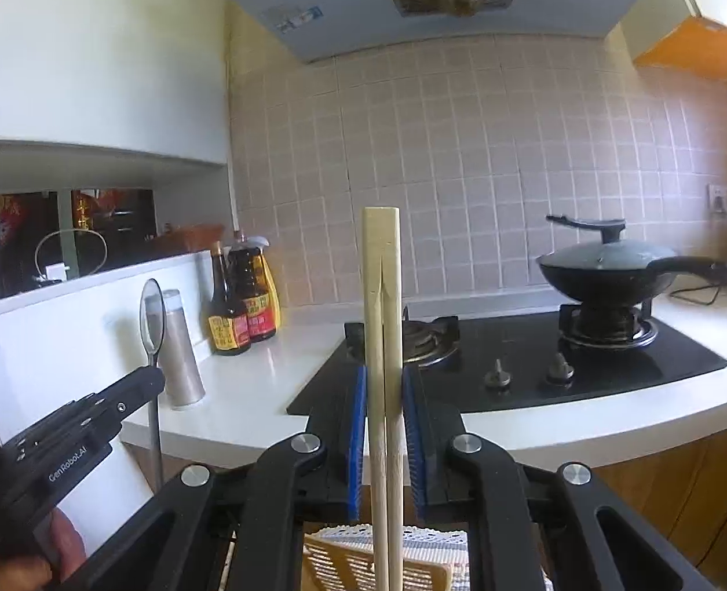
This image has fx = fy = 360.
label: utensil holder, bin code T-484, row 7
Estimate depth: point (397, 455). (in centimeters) 10.9
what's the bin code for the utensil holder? it's T-484
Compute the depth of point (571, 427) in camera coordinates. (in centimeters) 35.7
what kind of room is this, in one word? kitchen
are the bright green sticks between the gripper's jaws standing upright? they're upright, but they're pale wood-coloured, not bright green.
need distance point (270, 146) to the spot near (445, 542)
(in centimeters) 101.9
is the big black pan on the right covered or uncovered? it's covered with a lid.
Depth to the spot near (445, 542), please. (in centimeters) 34.8
